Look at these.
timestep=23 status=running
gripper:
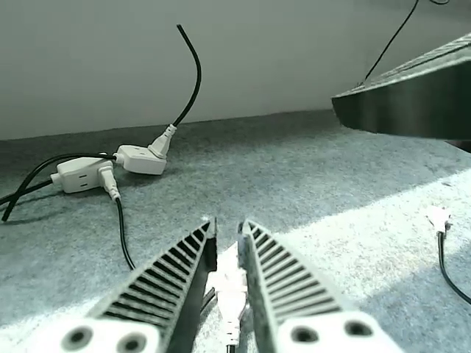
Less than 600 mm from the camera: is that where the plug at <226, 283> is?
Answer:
yes
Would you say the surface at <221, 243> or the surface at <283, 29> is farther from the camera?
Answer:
the surface at <283, 29>
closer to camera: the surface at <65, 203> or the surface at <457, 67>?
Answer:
the surface at <457, 67>
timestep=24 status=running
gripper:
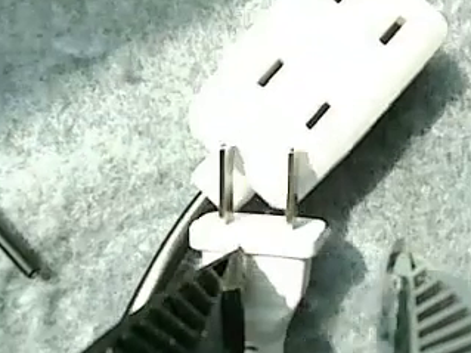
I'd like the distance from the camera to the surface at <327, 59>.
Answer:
roughly 127 mm
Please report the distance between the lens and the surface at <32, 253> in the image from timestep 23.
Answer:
roughly 263 mm
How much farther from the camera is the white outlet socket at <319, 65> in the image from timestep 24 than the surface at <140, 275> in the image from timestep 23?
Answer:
35 mm
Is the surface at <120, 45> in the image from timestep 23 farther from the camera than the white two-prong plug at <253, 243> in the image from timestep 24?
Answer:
yes
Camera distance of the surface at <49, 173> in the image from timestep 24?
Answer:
roughly 144 mm
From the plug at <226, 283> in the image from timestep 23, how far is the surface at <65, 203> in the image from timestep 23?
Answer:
roughly 178 mm
